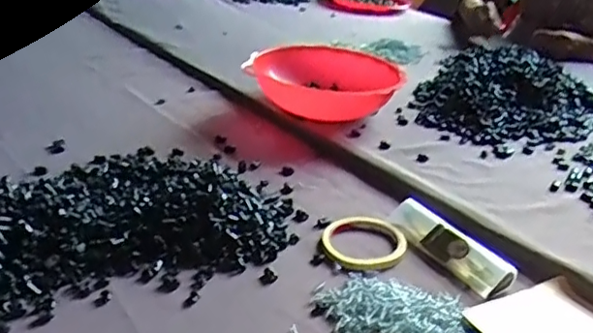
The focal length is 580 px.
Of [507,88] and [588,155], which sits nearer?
[588,155]

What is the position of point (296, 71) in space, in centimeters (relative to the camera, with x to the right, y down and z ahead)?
(0.1, -17.6, 107.1)

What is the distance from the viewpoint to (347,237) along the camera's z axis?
671mm

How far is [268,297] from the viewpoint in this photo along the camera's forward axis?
56.2cm

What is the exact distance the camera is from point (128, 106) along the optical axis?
38.80 inches

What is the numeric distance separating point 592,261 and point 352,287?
0.915ft

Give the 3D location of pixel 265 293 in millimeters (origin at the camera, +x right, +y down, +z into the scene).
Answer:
(-31, 124, 565)

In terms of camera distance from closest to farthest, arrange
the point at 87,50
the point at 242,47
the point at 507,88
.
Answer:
the point at 507,88
the point at 87,50
the point at 242,47

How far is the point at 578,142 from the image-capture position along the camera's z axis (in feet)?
3.151

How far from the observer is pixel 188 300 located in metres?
0.539

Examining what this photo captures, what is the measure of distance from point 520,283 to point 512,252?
6.6cm

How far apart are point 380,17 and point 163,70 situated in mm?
907

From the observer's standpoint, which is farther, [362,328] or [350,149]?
[350,149]

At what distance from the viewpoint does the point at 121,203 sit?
641 mm

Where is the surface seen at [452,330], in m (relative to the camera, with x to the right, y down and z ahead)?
(0.141, 0.148, 0.525)

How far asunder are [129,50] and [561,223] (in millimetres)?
941

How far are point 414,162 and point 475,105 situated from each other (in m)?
0.234

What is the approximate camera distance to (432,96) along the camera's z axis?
3.498ft

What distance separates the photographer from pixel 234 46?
54.59 inches

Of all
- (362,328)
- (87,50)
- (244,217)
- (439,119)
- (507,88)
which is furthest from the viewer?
(87,50)

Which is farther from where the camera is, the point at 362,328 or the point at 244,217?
the point at 244,217

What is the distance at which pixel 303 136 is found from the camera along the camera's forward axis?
91.7 cm

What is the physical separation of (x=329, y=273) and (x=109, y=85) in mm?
672
